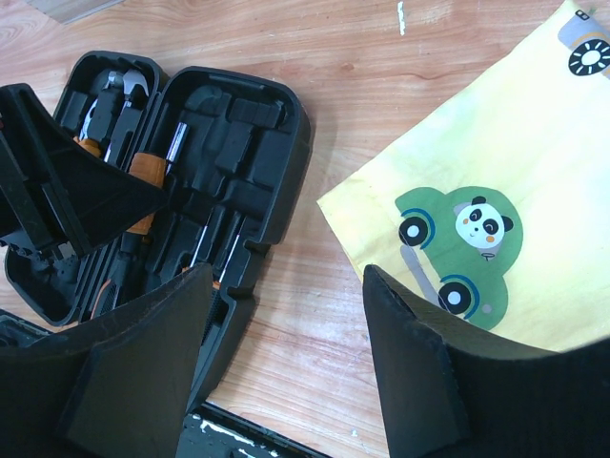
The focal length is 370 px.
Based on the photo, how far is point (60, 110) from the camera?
0.379 m

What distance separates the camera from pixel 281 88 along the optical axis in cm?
24.8

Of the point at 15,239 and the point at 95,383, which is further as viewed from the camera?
the point at 15,239

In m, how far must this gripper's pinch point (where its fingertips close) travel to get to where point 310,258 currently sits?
0.109

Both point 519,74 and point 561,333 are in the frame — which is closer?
point 561,333

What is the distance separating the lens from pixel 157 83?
1.024 feet

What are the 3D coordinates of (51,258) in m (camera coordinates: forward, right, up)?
(0.212, -0.145, -0.018)

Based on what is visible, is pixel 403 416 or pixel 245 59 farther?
pixel 245 59

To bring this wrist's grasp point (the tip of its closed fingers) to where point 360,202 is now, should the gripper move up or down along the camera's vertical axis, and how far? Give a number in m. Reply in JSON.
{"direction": "up", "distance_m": 0.034}

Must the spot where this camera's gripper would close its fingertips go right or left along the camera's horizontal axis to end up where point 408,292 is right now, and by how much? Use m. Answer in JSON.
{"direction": "right", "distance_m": 0.039}

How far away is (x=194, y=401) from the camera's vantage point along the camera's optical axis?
24.7 centimetres

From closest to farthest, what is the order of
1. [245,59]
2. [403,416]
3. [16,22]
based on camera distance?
[403,416], [245,59], [16,22]

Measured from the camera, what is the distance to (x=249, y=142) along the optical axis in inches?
10.52

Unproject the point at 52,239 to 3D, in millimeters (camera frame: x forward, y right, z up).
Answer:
(208, -141, -8)

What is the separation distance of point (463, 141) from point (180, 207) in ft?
0.699

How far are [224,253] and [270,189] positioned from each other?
0.055 m

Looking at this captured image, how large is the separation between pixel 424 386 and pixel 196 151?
27.1 centimetres

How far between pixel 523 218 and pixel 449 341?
148mm

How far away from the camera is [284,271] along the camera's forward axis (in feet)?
0.870

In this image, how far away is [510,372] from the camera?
0.046 m

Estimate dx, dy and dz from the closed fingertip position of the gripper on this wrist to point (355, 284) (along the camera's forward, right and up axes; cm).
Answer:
(9.1, 4.0, -1.8)

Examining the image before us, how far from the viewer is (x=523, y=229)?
0.193m

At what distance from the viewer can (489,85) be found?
21.0 cm

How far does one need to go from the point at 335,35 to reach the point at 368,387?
0.247m

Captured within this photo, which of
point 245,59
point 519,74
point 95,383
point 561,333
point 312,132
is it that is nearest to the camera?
point 95,383

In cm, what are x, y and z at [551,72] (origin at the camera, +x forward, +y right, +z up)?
(19.4, 13.1, 8.1)

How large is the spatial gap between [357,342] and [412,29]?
0.692 feet
